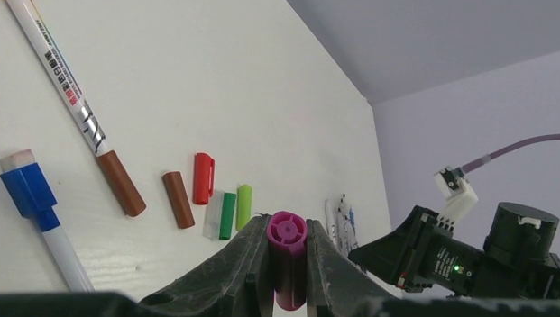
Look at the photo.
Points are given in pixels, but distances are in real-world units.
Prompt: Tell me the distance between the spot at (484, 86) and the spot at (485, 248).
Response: 0.594 m

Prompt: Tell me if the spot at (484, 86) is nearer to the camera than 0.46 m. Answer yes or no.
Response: no

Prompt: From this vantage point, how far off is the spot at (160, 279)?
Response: 0.255 m

